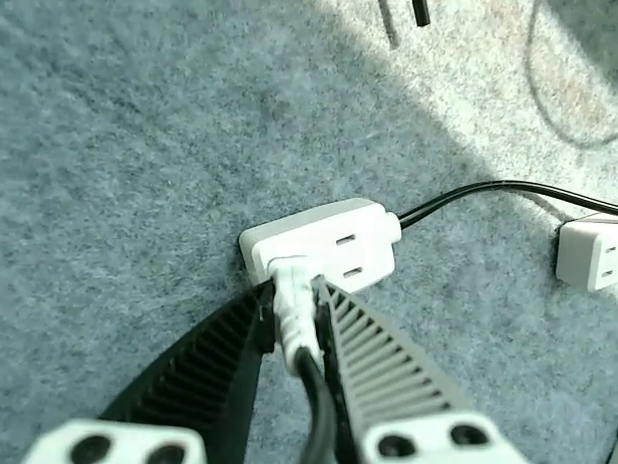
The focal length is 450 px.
Report the depth value at the grey carpeted bench at (117, 142).
1: 7.5 cm
2: 4.2 cm
3: 24.1 cm
4: 13.4 cm
4
Report the depth value at the white plastic socket block at (332, 247).
1: 7.6 cm
2: 14.7 cm
2
Report the depth value at point (389, 375).
1: 9.1 cm
2: 5.9 cm
1
Report the depth value at point (265, 349).
1: 11.4 cm
2: 20.2 cm
1
Report the depth value at point (309, 19).
1: 8.5 cm
2: 14.9 cm
2
Report the depth value at point (495, 243).
1: 75.5 cm
2: 20.2 cm
3: 39.1 cm
2
I'm trying to figure out if point (285, 118) or point (8, 52) is closer to the camera. Which?
1: point (8, 52)
2: point (285, 118)
1
